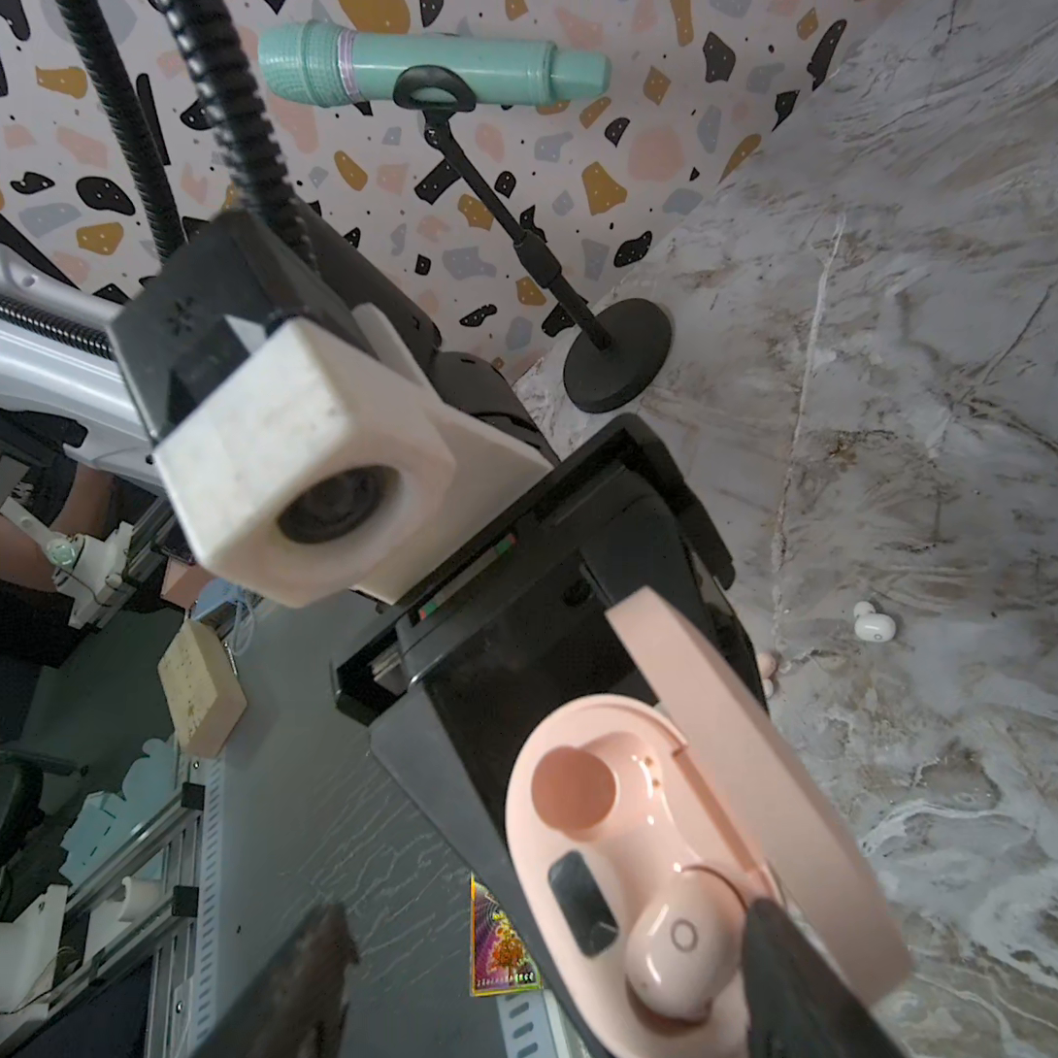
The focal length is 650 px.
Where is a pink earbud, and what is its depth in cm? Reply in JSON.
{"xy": [686, 940], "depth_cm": 10.1}
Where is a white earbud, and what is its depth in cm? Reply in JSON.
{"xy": [874, 628], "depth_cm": 38.1}
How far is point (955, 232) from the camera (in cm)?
46.4
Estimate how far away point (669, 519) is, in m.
0.137
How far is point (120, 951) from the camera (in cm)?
72.5
